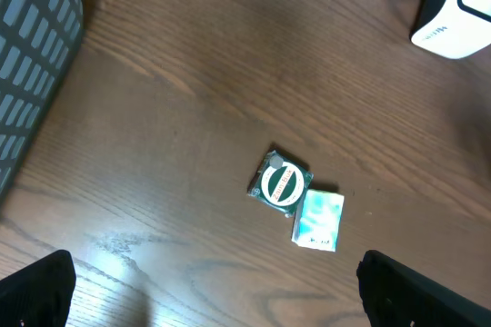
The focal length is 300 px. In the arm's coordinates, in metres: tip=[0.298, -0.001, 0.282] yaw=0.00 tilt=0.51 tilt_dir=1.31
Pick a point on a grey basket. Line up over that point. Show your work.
Grey basket: at (0, 44)
Spot straight below the gripper: (181, 197)
Gap right in the picture ≈ -0.138 m
Gap up in the picture ≈ 0.124 m
Picture right, in the arm's axes = (cos(yaw), sin(yaw)) = (cos(0.00), sin(0.00)) = (1.000, 0.000)
Picture up, in the arm's axes = (-sin(yaw), cos(yaw)) = (0.000, 1.000)
Move = gap right · picture right + gap up · picture up = -0.138 · (1.000, 0.000) + 0.124 · (0.000, 1.000) = (-0.138, 0.124) m
New position = tip + move = (0.298, -0.001) + (-0.138, 0.124) = (0.160, 0.123) m
Distance to move = √((-0.138)² + 0.124²) = 0.186 m
Lined up already (within 0.02 m)? 0.186 ≥ 0.02, so no
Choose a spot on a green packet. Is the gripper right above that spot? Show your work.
Green packet: at (279, 184)
Spot straight below the gripper: (181, 197)
Gap right in the picture ≈ 0.124 m
Gap up in the picture ≈ 0.019 m
Picture right, in the arm's axes = (cos(yaw), sin(yaw)) = (cos(0.00), sin(0.00)) = (1.000, 0.000)
Picture up, in the arm's axes = (-sin(yaw), cos(yaw)) = (0.000, 1.000)
Move = gap right · picture right + gap up · picture up = 0.124 · (1.000, 0.000) + 0.019 · (0.000, 1.000) = (0.124, 0.019) m
New position = tip + move = (0.298, -0.001) + (0.124, 0.019) = (0.422, 0.018) m
Distance to move = √(0.124² + 0.019²) = 0.125 m
Lined up (within 0.02 m)? 0.125 ≥ 0.02, so no
